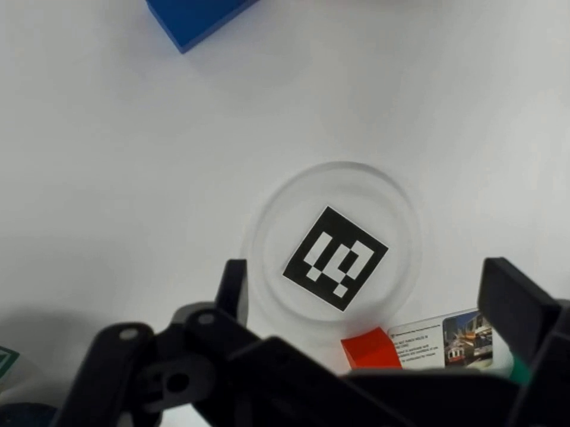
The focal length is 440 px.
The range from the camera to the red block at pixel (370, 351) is 0.29 m.
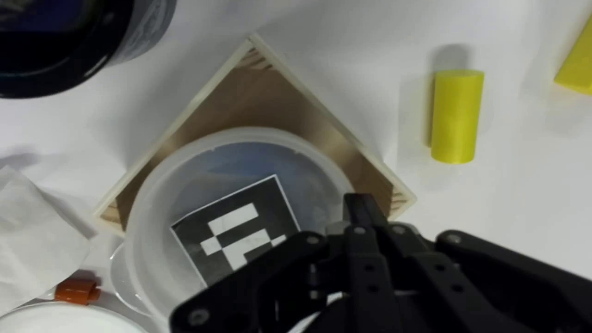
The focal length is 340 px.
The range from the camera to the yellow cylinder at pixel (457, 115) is 0.23 m.
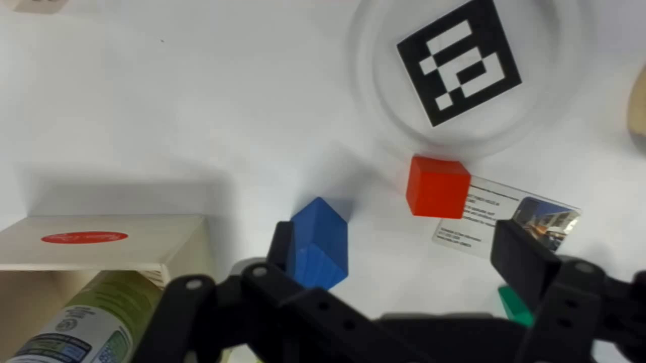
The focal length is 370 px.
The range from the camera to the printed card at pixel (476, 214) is 0.25 m.
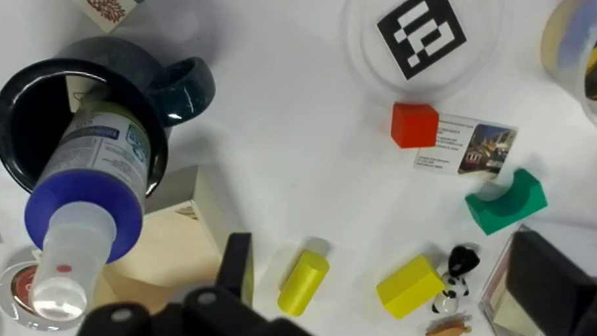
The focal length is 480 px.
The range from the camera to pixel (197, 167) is 0.42 m.
